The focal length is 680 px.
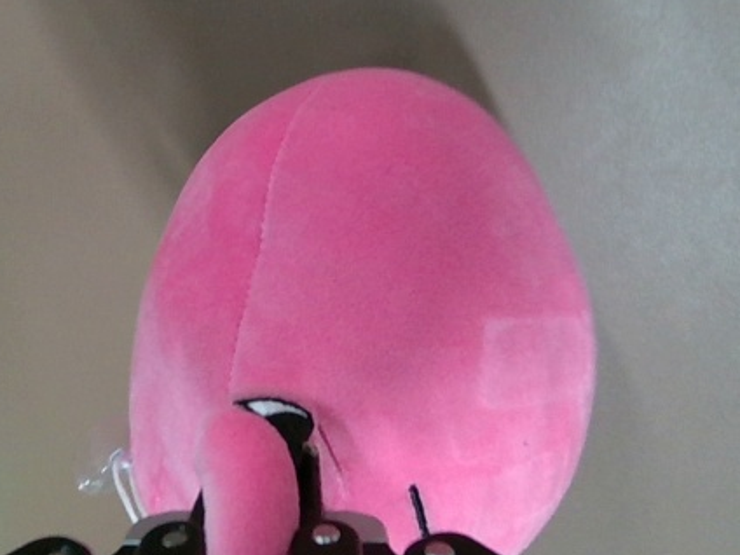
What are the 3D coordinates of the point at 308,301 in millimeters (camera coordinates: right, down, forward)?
(-16, 6, 170)

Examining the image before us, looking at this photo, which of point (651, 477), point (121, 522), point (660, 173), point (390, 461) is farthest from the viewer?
point (121, 522)

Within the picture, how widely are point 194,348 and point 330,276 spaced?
0.129 ft

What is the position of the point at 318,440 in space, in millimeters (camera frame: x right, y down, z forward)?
(-12, 36, 150)

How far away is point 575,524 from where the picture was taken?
1.272ft

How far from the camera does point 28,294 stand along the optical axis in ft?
1.40

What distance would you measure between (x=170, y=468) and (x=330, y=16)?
23.6 cm

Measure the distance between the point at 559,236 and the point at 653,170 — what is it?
11.7 cm

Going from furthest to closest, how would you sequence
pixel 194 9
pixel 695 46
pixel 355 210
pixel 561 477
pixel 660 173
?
pixel 194 9, pixel 660 173, pixel 695 46, pixel 561 477, pixel 355 210

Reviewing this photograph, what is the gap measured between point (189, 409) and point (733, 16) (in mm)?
270

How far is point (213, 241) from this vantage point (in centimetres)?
18.6

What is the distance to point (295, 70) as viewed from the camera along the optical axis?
0.34 metres

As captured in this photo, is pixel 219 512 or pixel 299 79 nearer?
pixel 219 512

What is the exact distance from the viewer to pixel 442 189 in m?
0.19

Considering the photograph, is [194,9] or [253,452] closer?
[253,452]

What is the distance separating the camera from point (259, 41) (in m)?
0.34

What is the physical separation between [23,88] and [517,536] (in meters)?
0.36

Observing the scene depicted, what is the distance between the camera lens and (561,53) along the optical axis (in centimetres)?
30.6

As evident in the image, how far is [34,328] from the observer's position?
436 mm

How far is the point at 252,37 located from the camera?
0.34 metres

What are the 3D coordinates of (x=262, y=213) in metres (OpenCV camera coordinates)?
(-0.030, -0.018, 0.185)

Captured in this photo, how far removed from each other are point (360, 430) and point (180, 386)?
4.7 centimetres

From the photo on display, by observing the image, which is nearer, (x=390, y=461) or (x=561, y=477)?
(x=390, y=461)
